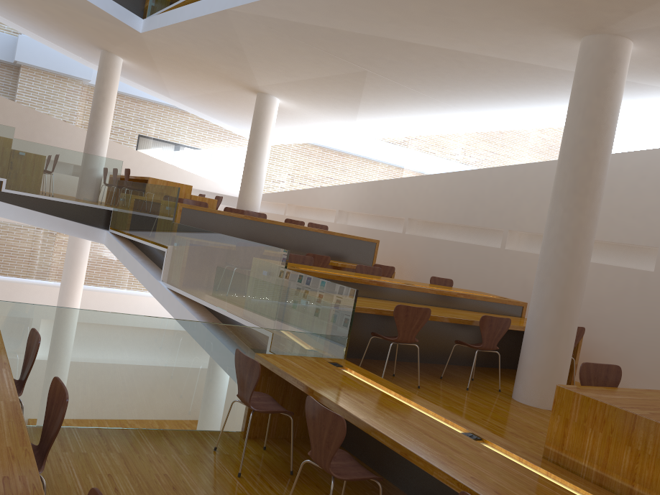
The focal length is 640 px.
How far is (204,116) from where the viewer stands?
51.1ft

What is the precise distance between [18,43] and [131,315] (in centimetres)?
1160

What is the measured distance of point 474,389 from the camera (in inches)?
230

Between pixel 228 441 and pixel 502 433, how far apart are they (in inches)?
75.1

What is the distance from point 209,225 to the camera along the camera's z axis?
8.35 meters

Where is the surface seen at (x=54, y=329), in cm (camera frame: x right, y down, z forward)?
(-173, 51, 397)

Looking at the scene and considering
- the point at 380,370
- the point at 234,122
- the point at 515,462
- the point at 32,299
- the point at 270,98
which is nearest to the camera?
the point at 515,462

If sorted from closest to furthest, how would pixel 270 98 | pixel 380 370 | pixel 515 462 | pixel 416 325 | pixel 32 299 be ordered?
pixel 515 462
pixel 416 325
pixel 380 370
pixel 270 98
pixel 32 299

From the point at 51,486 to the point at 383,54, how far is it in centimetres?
607

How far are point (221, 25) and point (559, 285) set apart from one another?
17.7 feet

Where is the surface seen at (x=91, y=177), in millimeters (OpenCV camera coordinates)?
(-3738, -1105, 9943)

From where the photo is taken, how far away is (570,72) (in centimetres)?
685

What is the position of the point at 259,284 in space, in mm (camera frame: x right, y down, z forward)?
(-674, 352, 6113)

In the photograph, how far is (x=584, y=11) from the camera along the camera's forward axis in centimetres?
509

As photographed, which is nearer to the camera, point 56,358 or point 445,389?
point 56,358

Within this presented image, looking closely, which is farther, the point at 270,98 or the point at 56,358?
the point at 270,98

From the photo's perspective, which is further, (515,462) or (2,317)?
(2,317)

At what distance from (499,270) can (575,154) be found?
3283mm

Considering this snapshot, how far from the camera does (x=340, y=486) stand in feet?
13.0

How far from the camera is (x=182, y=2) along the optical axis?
29.2ft

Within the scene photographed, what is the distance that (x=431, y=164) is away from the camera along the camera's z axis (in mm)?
10346

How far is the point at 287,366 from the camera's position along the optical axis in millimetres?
4261

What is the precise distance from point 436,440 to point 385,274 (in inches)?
232
